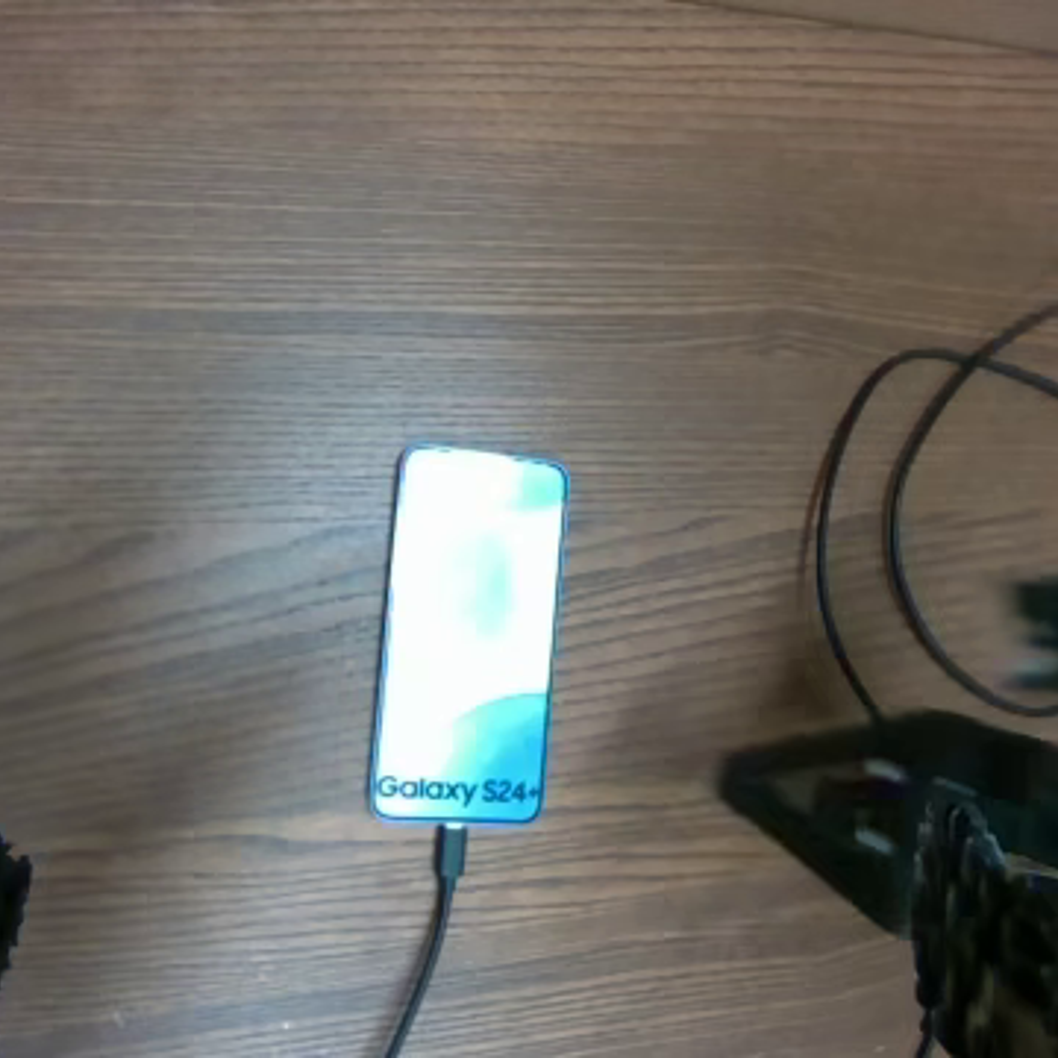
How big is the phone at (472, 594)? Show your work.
True span ≈ 15.8 cm
Edge pixels: (454, 822), (484, 453)
Span in pixels = √((484 − 454)² + (822 − 453)²) = 370 px
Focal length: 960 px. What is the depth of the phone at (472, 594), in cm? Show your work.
Depth = focal length × true span ÷ span in pixels = 960 × 15.8 ÷ 370 = 41.0 cm
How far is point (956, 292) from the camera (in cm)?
50.5
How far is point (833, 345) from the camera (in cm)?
48.2
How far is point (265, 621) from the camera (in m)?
0.40
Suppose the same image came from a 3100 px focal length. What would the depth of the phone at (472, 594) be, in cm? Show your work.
Depth = focal length × true span ÷ span in pixels = 3100 × 15.8 ÷ 370 = 132.4 cm
